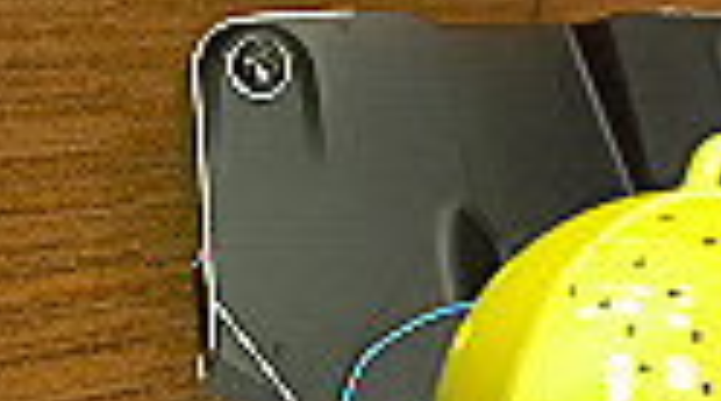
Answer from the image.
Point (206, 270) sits 15.8 inches from the camera.
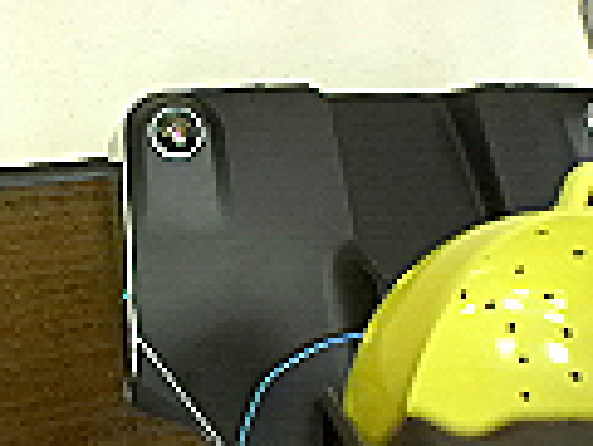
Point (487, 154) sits 21.8 inches from the camera.
